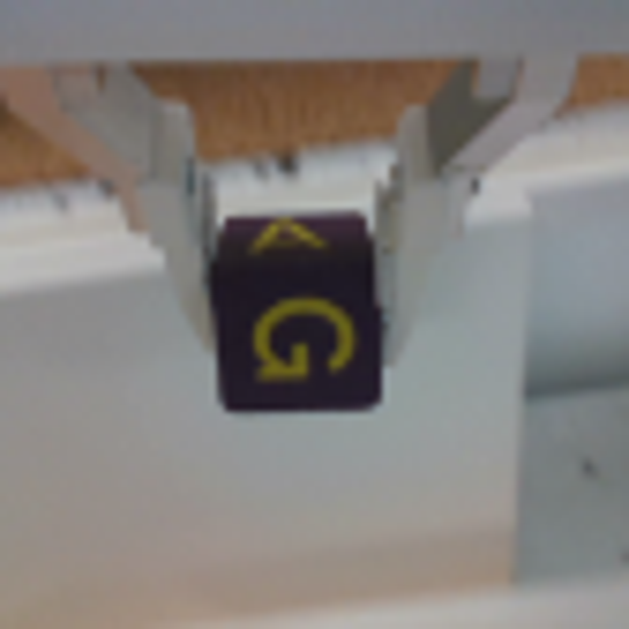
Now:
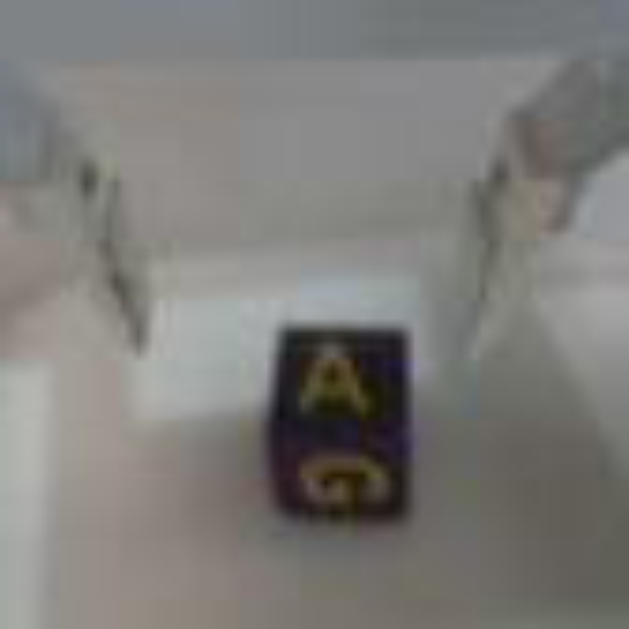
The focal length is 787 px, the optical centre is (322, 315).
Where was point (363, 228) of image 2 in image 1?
out of view
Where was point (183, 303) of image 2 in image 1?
out of view
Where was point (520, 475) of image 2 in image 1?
out of view
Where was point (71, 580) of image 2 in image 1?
out of view
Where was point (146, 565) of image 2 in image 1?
out of view
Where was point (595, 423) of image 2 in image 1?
out of view
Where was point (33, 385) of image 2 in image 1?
out of view
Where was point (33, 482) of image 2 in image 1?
out of view
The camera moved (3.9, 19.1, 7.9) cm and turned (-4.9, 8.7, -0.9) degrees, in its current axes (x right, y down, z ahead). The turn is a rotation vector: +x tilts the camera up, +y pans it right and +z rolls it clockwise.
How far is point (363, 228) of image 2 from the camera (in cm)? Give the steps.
Same point in image 1: out of view, so can't triangulate
Estimated depth ≈ 26.3 cm
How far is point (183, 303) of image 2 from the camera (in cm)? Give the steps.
Same point in image 1: out of view, so can't triangulate
Estimated depth ≈ 24.5 cm
